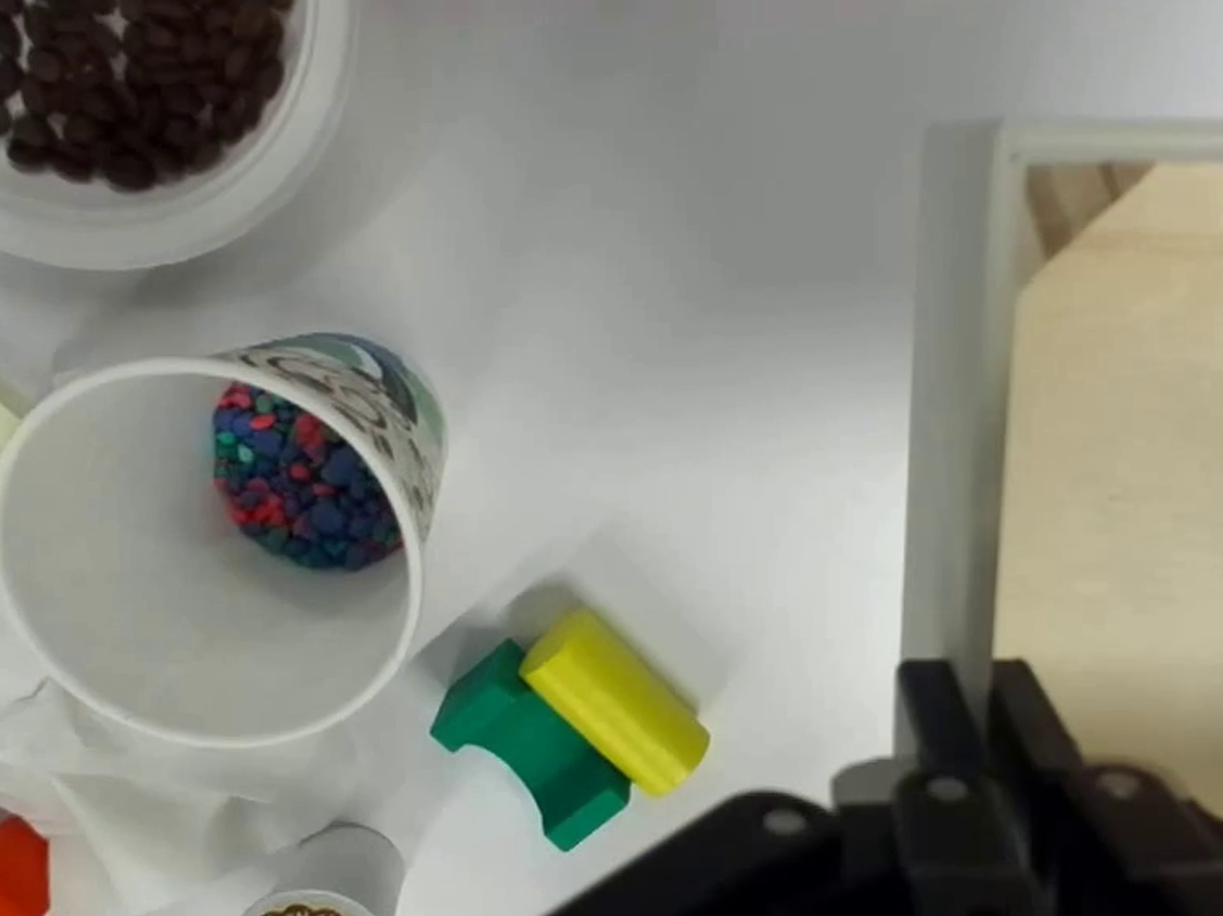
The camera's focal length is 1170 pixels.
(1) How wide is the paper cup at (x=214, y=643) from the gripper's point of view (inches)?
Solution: 3.5
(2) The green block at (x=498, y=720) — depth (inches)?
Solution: 14.5
